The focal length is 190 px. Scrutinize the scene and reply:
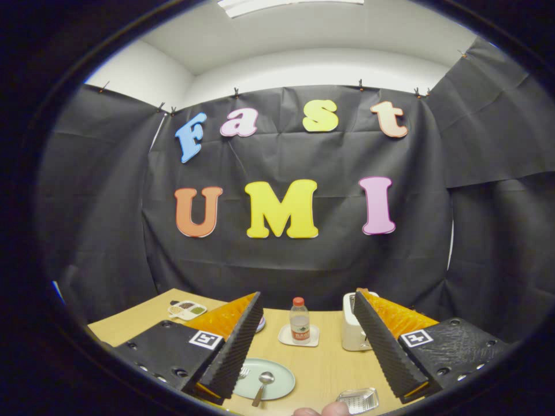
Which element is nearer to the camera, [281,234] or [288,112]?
[281,234]

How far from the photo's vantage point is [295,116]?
0.936m

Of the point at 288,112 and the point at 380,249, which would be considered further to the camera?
the point at 288,112

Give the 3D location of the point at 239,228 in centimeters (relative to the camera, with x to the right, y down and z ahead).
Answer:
(-19.1, 11.4, 90.0)

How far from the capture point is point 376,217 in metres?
0.761

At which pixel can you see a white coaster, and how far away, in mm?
[285,336], 504 mm

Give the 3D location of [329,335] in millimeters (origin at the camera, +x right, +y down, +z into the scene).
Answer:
(155, 515, 484)

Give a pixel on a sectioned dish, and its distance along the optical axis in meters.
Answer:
(188, 310), 0.638 meters

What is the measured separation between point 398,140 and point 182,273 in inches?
58.75

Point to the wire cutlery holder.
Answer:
[358, 400]

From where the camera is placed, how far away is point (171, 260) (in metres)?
0.958

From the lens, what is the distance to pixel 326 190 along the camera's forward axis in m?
0.844

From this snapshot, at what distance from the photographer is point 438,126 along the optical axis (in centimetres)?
64.8

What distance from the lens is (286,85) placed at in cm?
101.0

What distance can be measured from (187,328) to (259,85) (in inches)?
58.24

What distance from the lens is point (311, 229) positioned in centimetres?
83.0

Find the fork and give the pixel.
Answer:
[244,372]

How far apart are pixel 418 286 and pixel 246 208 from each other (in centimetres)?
97.9

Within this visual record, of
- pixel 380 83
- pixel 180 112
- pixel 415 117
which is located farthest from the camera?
pixel 180 112

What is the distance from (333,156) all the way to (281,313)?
879mm

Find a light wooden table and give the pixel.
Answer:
[317,370]

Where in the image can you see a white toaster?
(354, 332)

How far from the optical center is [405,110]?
770mm
